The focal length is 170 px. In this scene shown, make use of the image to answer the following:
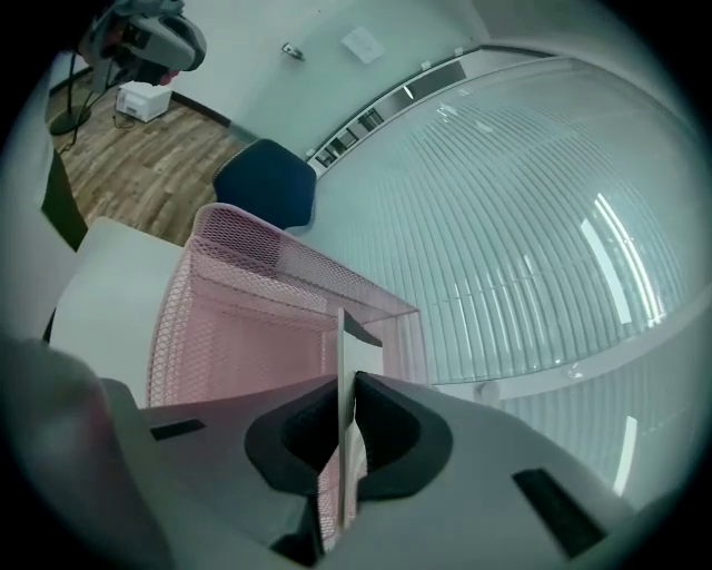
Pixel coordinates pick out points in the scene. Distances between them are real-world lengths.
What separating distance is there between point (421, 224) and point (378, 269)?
0.539 feet

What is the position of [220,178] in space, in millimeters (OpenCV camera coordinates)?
(-510, -401, 469)

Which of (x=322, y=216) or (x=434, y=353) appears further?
(x=322, y=216)

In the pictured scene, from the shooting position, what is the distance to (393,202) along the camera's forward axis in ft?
1.618

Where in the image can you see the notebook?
(342, 357)

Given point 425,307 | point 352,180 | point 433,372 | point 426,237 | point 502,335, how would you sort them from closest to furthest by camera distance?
point 502,335, point 433,372, point 425,307, point 426,237, point 352,180

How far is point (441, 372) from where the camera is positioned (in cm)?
27.2

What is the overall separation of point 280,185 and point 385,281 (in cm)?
60.8

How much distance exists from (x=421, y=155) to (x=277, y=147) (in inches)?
22.05

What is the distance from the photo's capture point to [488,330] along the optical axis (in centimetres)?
24.6

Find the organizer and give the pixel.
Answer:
[223, 324]

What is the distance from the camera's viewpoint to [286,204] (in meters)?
0.685

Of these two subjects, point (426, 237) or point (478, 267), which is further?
point (426, 237)

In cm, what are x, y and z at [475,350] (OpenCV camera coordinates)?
(21.3, 11.7, 25.0)

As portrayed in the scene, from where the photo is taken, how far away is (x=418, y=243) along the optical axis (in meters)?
0.393

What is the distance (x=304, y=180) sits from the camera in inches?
25.74

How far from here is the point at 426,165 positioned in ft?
1.469

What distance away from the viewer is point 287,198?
0.669 m

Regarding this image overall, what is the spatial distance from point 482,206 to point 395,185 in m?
0.298
